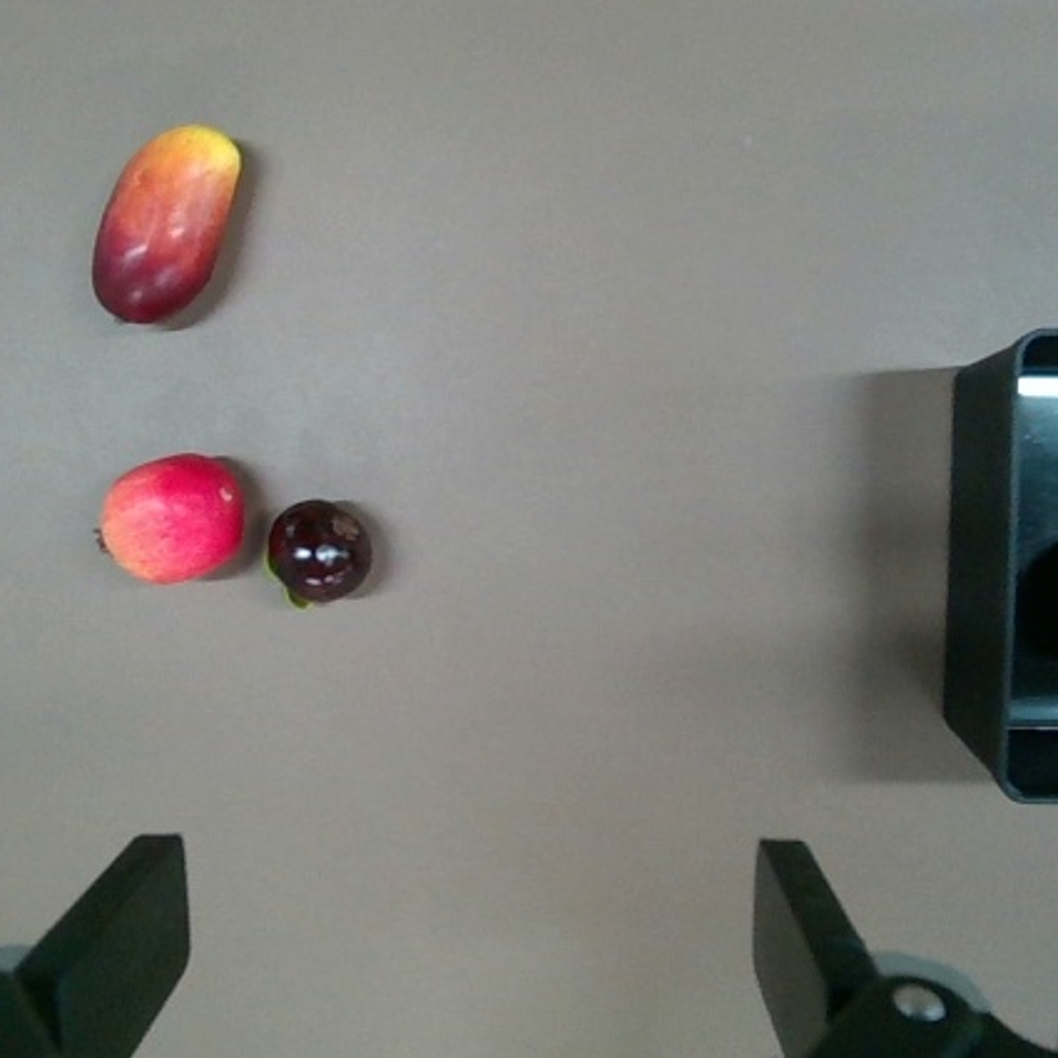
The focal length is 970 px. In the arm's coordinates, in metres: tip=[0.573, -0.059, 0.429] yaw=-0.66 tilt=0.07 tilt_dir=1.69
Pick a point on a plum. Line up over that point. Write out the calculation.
Plum: pixel (317, 553)
Where the gripper would land: (549, 595)
Offset right in the picture ≈ -0.130 m
Offset up in the picture ≈ 0.032 m
Picture right, in the arm's axes = (cos(yaw), sin(yaw)) = (cos(-0.66), sin(-0.66)) = (0.790, -0.613)
Picture up, in the arm's axes = (-sin(yaw), cos(yaw)) = (0.613, 0.790)
Move = offset right × picture right + offset up × picture up = -0.130 × (0.790, -0.613) + 0.032 × (0.613, 0.790) = (-0.083, 0.105) m
Goal = tip + move = (0.573, -0.059) + (-0.083, 0.105) = (0.490, 0.046) m
Length of the move = √((-0.083)² + 0.105²) = 0.134 m
Lined up already (within 0.02 m)? 0.134 ≥ 0.02, so no
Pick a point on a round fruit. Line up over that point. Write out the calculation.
Round fruit: pixel (173, 519)
Where the gripper would land: (549, 595)
Offset right in the picture ≈ -0.209 m
Offset up in the picture ≈ 0.053 m
Picture right, in the arm's axes = (cos(yaw), sin(yaw)) = (cos(-0.66), sin(-0.66)) = (0.790, -0.613)
Picture up, in the arm's axes = (-sin(yaw), cos(yaw)) = (0.613, 0.790)
Move = offset right × picture right + offset up × picture up = -0.209 × (0.790, -0.613) + 0.053 × (0.613, 0.790) = (-0.133, 0.170) m
Goal = tip + move = (0.573, -0.059) + (-0.133, 0.170) = (0.440, 0.111) m
Length of the move = √((-0.133)² + 0.170²) = 0.216 m
Lined up already (within 0.02 m)? 0.216 ≥ 0.02, so no
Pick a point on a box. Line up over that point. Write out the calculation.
Box: pixel (982, 563)
Where the gripper would land: (549, 595)
Offset right in the picture ≈ 0.238 m
Offset up in the picture ≈ 0.023 m
Picture right, in the arm's axes = (cos(yaw), sin(yaw)) = (cos(-0.66), sin(-0.66)) = (0.790, -0.613)
Picture up, in the arm's axes = (-sin(yaw), cos(yaw)) = (0.613, 0.790)
Move = offset right × picture right + offset up × picture up = 0.238 × (0.790, -0.613) + 0.023 × (0.613, 0.790) = (0.202, -0.128) m
Goal = tip + move = (0.573, -0.059) + (0.202, -0.128) = (0.775, -0.187) m
Length of the move = √(0.202² + (-0.128)²) = 0.239 m
Lined up already (within 0.02 m)? 0.239 ≥ 0.02, so no
